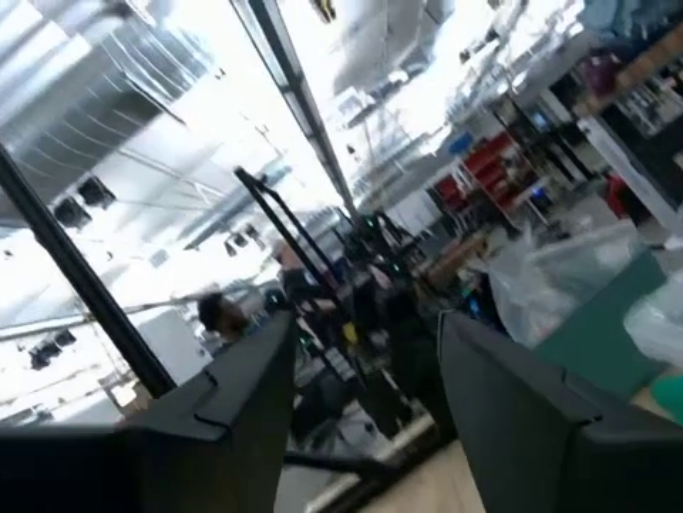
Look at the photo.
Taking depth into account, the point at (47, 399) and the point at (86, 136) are 3.13 m apart.
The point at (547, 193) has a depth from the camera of 5.14 m.
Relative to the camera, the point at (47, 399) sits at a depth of 4.54 m.
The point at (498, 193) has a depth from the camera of 5.24 m.
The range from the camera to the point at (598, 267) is 0.62 m.
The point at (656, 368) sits 0.53 m from the camera.
